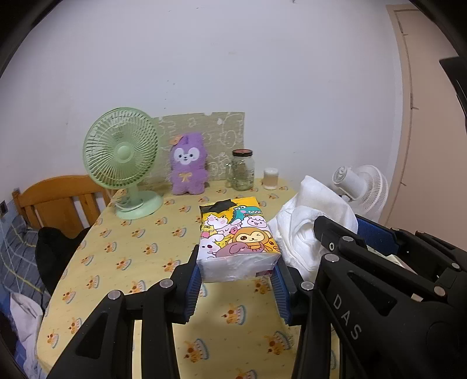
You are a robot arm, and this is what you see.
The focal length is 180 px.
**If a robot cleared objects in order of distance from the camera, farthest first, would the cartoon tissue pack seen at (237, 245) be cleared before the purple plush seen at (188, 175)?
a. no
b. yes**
a

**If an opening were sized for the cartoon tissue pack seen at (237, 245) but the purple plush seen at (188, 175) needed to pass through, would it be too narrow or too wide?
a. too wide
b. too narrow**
b

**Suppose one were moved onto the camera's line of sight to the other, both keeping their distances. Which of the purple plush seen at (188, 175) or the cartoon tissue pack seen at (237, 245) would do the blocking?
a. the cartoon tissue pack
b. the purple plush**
a

